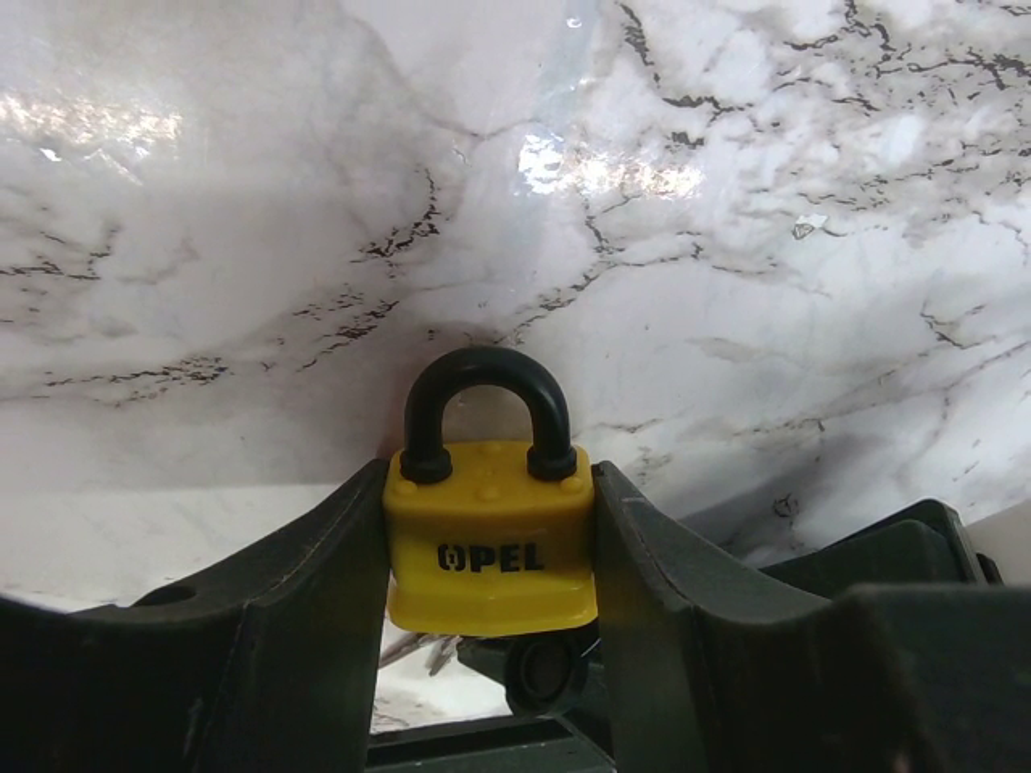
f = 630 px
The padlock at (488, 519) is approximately 42 mm in width.
